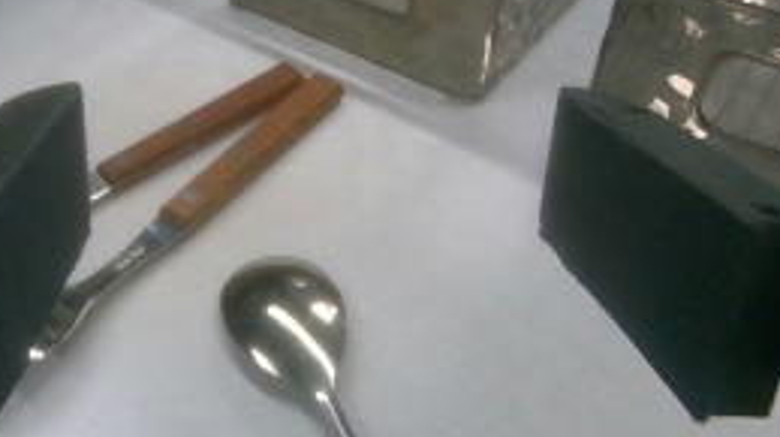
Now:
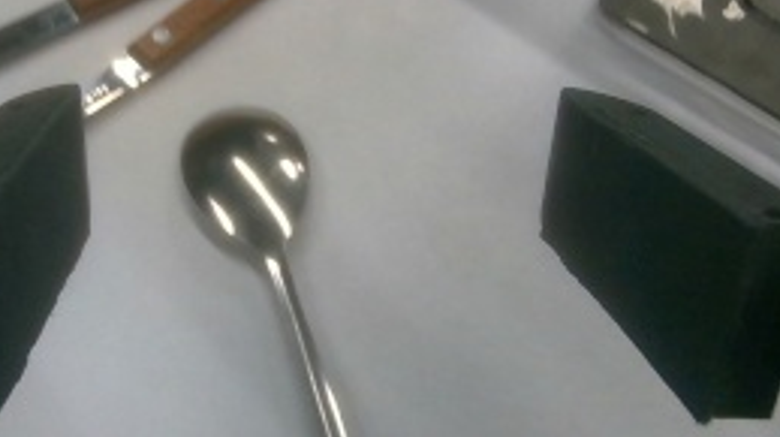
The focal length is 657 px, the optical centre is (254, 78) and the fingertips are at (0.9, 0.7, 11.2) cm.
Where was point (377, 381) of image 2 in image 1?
out of view
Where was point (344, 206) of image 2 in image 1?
[382, 342]
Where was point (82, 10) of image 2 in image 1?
[113, 180]
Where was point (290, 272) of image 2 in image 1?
[341, 410]
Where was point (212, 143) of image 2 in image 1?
[246, 292]
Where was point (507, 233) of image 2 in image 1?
[540, 353]
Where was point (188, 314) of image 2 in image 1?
out of view
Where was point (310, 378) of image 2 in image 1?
out of view
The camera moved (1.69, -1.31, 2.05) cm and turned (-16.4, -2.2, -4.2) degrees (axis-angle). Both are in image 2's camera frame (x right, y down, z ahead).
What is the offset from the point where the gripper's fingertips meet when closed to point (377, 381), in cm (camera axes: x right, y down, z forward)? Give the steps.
In image 1: out of view, so can't triangulate
Estimated depth ≈ 16.4 cm
Right of the camera = (x - centre x) · depth / focal length = (377 - 254) · 16.4 / 657 = 3.1 cm
Down from the camera = (y - centre y) · depth / focal length = (381 - 78) · 16.4 / 657 = 7.6 cm
From the fingertips = (right, down, depth) - fingertips = (3.1, 7.6, 16.4) - (0.9, 0.7, 11.2) = (2.2, 6.9, 5.2) cm
Between the fingers? no
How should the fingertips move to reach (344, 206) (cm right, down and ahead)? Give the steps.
In image 1: (382, 342)
Lens distortion: small
Corrected for the turn = (382, 342) rotated by (16.4, 2.2, 4.2) degrees = (387, 151)
Parallax in y = 151 - 206 = -55 px
Pixels from centre = 151 - 78 = 73 px
Depth = (focal length · move down - pixels from centre · move ahead) / parallax = (657 · (-1.31) - 73 · 2.05) / (-55) = (-860.67 - 149.65) / (-55) = -1010.32 / (-55) = 18.4 cm
Right of the camera = (x - centre x) · depth / focal length = (344 - 254) · 18.4 / 657 = 2.5 cm
Down from the camera = (y - centre y) · depth / focal length = (206 - 78) · 18.4 / 657 = 3.6 cm
From the fingertips = (right, down, depth) - fingertips = (2.5, 3.6, 18.4) - (0.9, 0.7, 11.2) = (1.6, 2.9, 7.2) cm
Between the fingers? no
